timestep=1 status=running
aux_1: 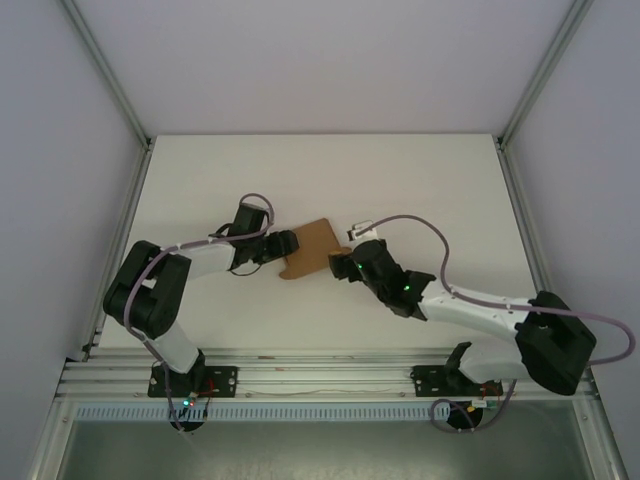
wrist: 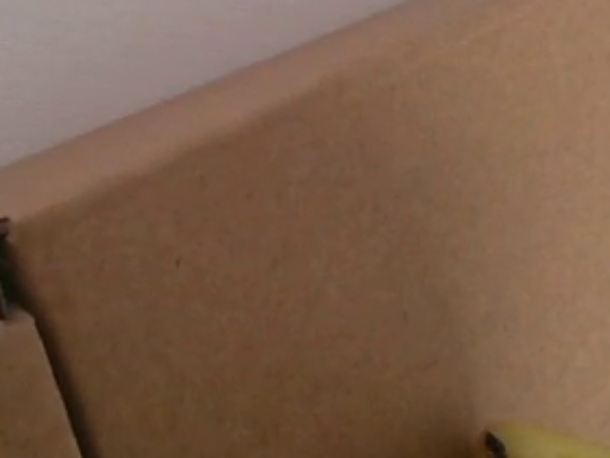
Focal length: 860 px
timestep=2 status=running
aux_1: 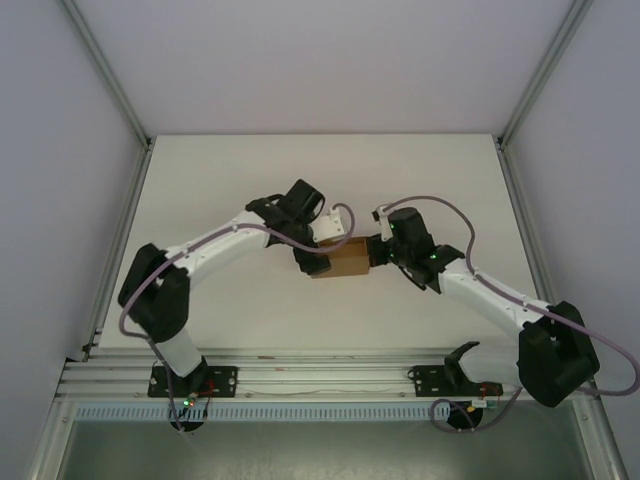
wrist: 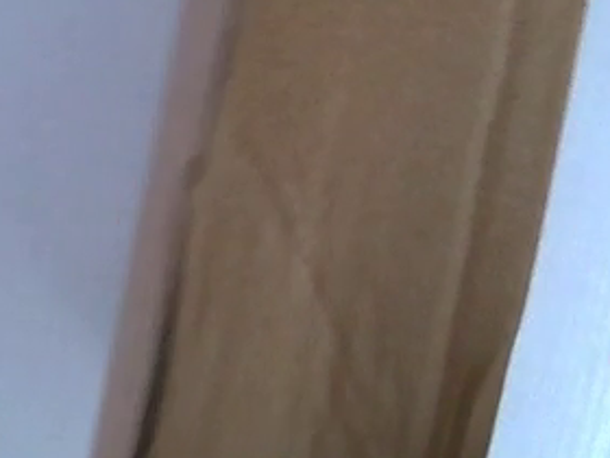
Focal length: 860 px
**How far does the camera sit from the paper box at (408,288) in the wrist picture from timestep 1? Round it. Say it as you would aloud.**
nine centimetres

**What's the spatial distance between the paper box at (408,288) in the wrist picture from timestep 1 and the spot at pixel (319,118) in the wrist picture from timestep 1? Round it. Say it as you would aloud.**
two centimetres

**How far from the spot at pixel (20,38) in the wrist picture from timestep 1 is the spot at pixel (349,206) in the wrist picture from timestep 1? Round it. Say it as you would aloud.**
four centimetres

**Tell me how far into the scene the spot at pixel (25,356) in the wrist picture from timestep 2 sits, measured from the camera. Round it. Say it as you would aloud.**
twenty centimetres

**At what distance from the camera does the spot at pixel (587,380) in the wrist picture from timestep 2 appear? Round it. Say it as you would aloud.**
twenty centimetres

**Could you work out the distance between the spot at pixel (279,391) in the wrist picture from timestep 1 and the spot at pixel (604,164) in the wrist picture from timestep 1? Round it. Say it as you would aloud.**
six centimetres

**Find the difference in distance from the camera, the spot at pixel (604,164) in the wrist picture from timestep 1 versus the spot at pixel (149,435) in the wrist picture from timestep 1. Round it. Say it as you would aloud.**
four centimetres

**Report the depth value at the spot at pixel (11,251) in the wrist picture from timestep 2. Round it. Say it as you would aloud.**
twenty centimetres

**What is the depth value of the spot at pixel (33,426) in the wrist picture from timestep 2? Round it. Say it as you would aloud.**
twenty centimetres

